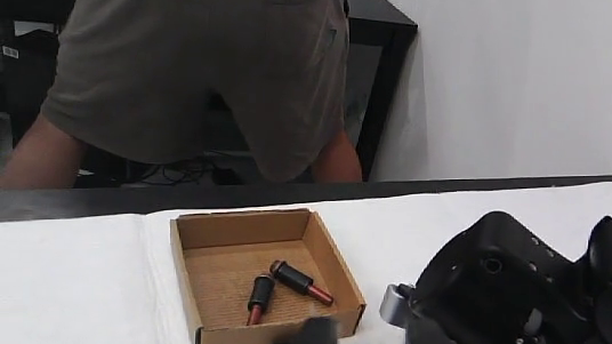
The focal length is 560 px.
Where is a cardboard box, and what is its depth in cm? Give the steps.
Pixel: (222, 250)
Edge pixels: (182, 290), (344, 262)
Size in the image = sqrt((344 - 182)^2 + (290 - 262)^2) = 164 px
Actual size: about 15.7 cm
Depth = focal length * actual size / size in the image = 560 * 15.7 / 164 = 53.6 cm
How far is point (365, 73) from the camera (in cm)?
149.3
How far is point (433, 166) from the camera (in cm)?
142.9
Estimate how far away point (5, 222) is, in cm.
56.3
